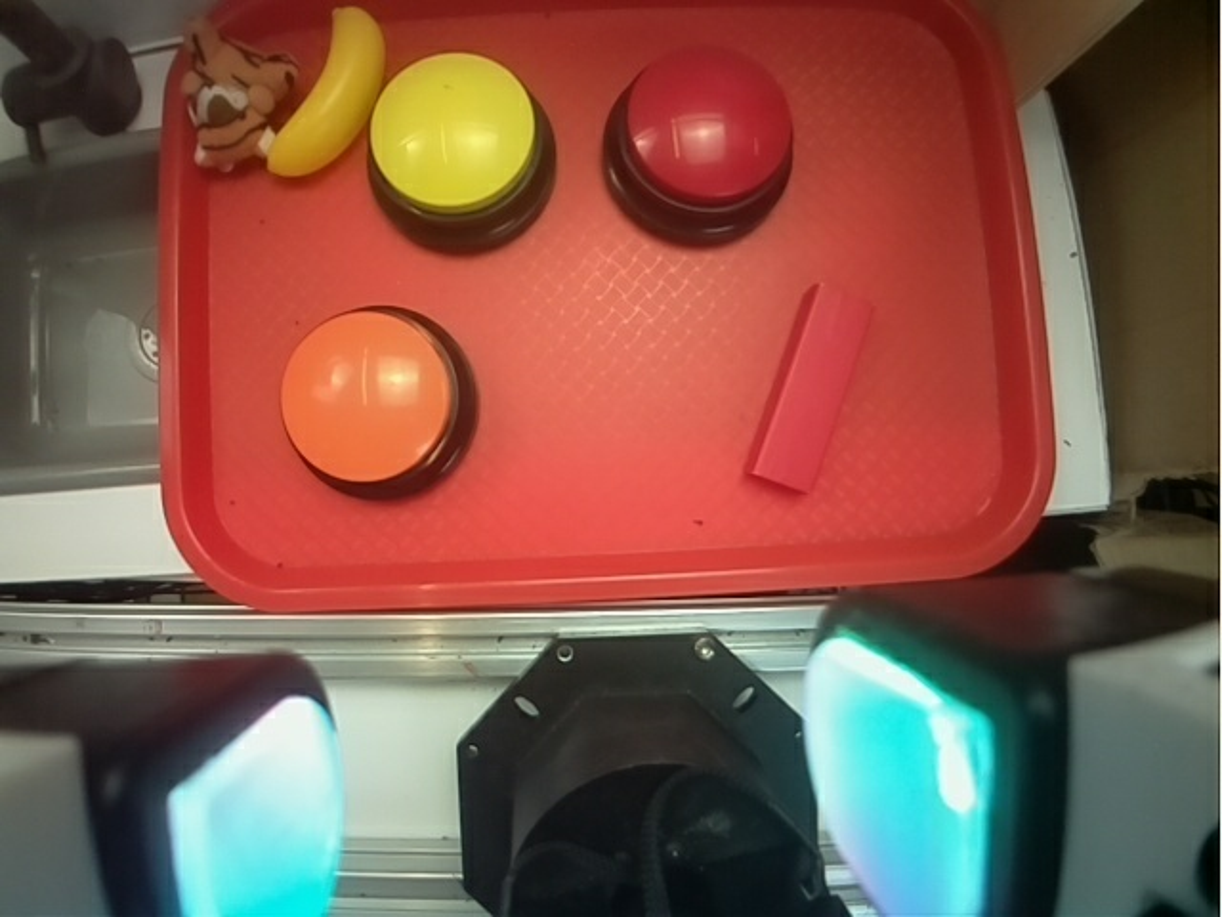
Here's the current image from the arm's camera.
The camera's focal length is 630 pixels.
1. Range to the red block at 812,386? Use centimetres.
28.7 centimetres
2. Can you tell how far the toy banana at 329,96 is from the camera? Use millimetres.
283 millimetres
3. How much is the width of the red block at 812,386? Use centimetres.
3.0 centimetres
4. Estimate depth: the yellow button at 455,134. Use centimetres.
26.9 centimetres
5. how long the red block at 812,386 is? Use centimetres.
9.2 centimetres
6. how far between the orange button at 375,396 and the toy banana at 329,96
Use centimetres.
14.7 centimetres
